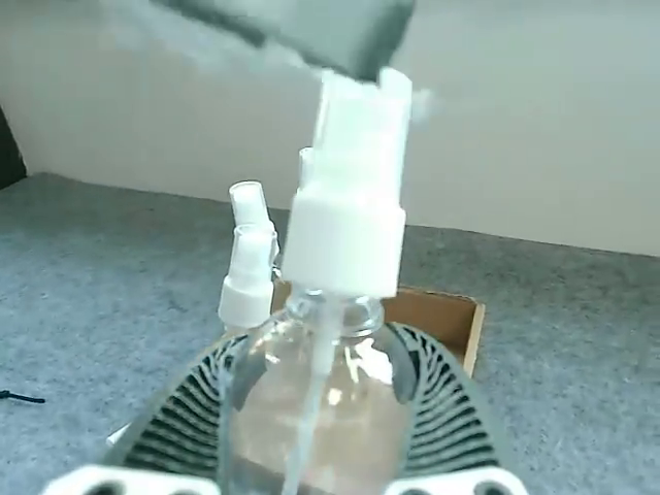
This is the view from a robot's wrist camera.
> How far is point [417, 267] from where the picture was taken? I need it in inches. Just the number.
16.6
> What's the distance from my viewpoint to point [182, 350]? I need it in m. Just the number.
0.349
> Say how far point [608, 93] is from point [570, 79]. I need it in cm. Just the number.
3.1
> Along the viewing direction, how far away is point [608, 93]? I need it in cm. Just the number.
36.7
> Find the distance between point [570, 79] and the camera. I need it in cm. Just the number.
37.2
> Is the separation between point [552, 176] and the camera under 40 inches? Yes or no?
Yes
